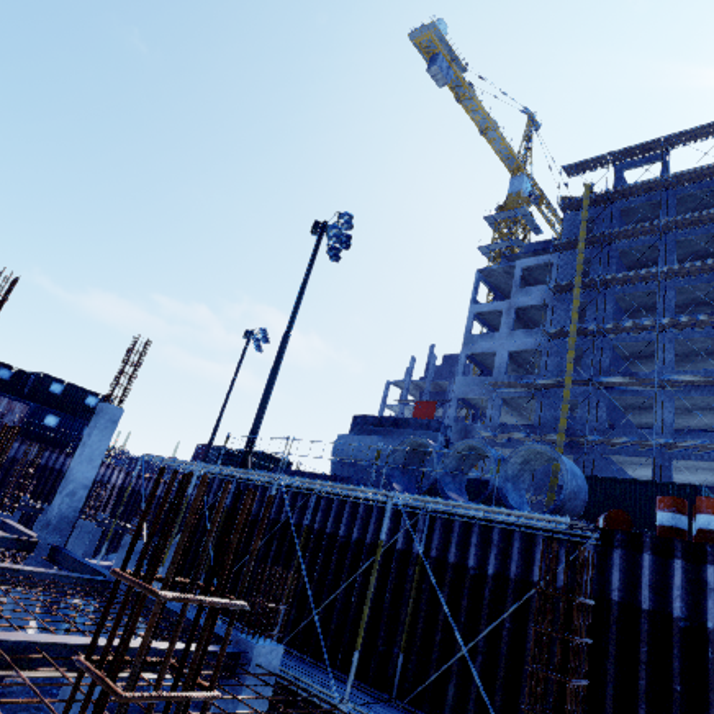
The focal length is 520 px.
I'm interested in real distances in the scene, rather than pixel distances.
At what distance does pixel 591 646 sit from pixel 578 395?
2939 centimetres

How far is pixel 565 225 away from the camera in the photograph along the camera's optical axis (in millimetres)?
43053

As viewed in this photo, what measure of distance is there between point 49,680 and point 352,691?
9.31 m

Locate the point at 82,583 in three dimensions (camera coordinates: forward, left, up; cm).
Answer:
(1190, 582, -481)

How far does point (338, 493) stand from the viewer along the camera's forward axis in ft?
48.6

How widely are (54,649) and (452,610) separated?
300 inches

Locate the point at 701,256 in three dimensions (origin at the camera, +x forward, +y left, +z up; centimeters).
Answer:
(3774, -2607, 765)

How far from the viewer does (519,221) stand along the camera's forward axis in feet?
209

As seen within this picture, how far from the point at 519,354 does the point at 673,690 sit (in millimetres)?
36265

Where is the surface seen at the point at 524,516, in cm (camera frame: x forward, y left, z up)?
(1031, -332, -309)

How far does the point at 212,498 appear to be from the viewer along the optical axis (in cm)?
1887

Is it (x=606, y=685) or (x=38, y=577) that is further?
(x=38, y=577)

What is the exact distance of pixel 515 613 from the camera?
10605 mm

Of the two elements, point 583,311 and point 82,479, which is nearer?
point 82,479

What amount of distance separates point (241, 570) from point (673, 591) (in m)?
11.9

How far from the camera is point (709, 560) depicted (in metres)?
8.74

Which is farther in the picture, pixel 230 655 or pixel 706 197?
pixel 706 197

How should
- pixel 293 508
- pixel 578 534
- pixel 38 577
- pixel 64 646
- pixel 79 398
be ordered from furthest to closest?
pixel 79 398 → pixel 293 508 → pixel 38 577 → pixel 578 534 → pixel 64 646

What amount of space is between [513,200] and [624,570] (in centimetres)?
6056

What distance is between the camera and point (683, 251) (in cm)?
3776

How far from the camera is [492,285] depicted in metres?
49.4

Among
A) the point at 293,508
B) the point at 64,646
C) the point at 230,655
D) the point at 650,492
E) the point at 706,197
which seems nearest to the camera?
the point at 64,646

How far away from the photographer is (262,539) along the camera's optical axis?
16.5 meters
